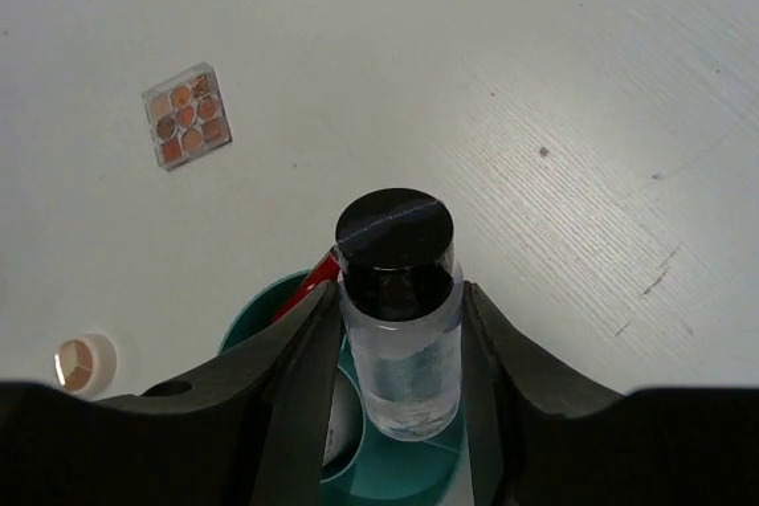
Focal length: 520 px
If you could just squeeze the square pinkish palette through an opening, would the black cap seen at column 395, row 231 make it through that same opening?
Answer:
yes
Trimming the picture strip by strip from its bottom, does the black cap seen at column 395, row 231 survive longer than the square pinkish palette?
Answer:
no
Measuring sideways from the square pinkish palette, which edge of the frame, right or left, could a ruler reach only in the longest distance?
Answer:
right
Which of the square pinkish palette or the black cap seen at column 395, row 231 would throw a shadow covering less area if both stood equally far from a single light?
Answer:
the black cap
Using a camera frame where z increases straight out from the lens, is the z value of the black cap seen at column 395, row 231 smaller than that of the square pinkish palette?
Answer:
yes
If y grows downward from the top of the photo, does the black cap seen at column 395, row 231 have a bigger y than the square pinkish palette?
Answer:
yes
